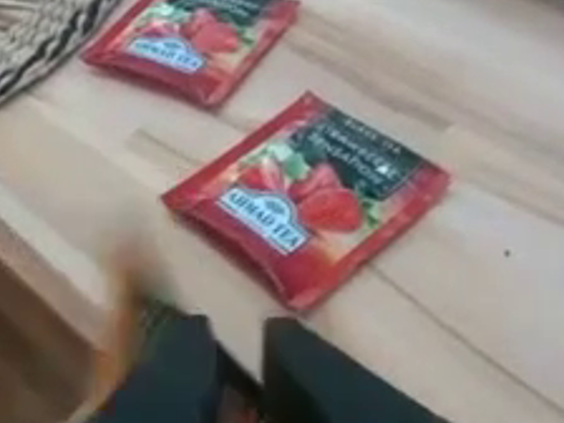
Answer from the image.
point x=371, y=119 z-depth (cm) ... 31.1
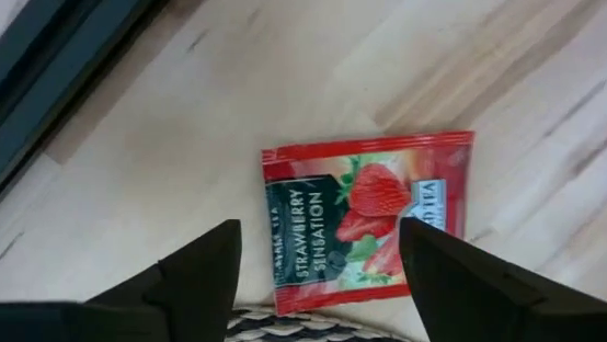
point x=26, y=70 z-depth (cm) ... 9.3
